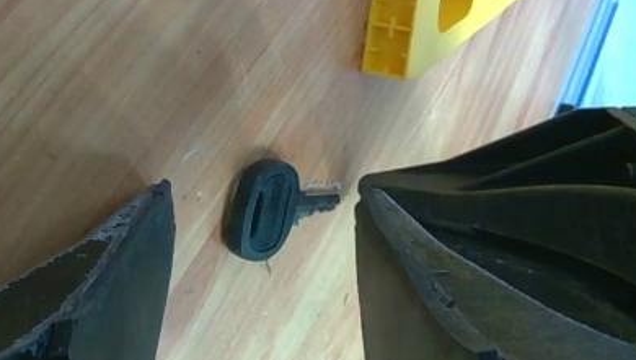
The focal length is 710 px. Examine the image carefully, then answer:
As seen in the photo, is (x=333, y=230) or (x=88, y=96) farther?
(x=333, y=230)

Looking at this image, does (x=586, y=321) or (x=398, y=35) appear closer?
(x=586, y=321)

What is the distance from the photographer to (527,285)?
0.618ft

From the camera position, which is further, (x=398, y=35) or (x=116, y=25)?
(x=398, y=35)

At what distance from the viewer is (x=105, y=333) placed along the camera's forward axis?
8.9 cm

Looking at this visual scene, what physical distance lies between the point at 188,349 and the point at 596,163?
0.122 meters

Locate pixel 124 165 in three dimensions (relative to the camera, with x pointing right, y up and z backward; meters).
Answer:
(-0.039, 0.003, -0.140)

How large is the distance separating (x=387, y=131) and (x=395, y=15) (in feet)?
0.173

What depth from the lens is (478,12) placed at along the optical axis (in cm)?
26.6

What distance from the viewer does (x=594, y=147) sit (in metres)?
0.201

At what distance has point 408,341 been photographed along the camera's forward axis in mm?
97

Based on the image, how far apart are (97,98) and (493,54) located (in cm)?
26.8

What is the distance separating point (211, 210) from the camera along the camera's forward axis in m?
0.171

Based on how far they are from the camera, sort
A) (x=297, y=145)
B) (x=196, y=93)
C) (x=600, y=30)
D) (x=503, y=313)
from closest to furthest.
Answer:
(x=503, y=313) < (x=196, y=93) < (x=297, y=145) < (x=600, y=30)

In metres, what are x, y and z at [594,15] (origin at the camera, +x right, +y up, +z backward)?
(0.231, 0.139, -0.598)

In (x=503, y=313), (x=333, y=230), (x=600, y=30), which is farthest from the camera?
(x=600, y=30)

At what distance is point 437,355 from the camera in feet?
0.270

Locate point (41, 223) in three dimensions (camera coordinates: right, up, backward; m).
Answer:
(-0.050, -0.008, -0.125)

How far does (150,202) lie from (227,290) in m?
0.063

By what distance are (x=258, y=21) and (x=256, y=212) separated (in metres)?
0.048

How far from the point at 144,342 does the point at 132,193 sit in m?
0.037

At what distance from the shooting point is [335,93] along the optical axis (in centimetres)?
21.3

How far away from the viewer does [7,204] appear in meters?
0.116
